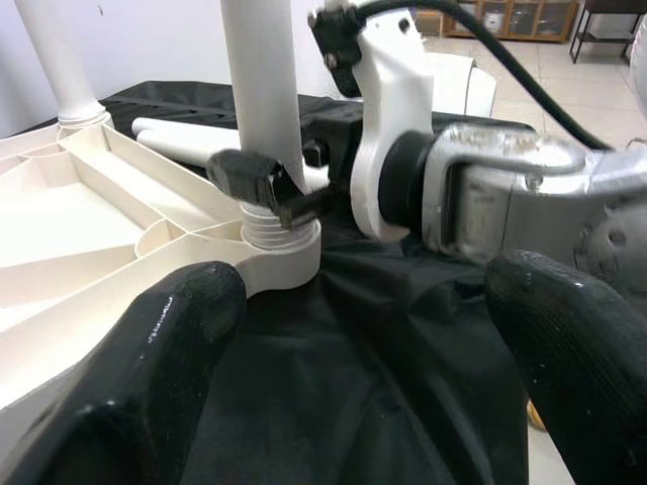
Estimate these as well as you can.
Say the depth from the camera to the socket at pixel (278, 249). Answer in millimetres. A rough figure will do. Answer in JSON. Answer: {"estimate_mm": 253}
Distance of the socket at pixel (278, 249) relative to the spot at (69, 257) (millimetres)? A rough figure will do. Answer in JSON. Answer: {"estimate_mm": 139}
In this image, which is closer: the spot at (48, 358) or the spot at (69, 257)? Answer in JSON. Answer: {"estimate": "spot at (48, 358)"}
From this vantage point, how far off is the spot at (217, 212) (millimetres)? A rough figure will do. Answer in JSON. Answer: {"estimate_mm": 319}
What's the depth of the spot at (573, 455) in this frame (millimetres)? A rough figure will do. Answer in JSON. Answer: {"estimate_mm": 69}
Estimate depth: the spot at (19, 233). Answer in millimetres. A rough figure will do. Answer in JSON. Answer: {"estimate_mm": 312}
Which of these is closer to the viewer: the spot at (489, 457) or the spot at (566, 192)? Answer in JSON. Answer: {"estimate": "spot at (566, 192)"}
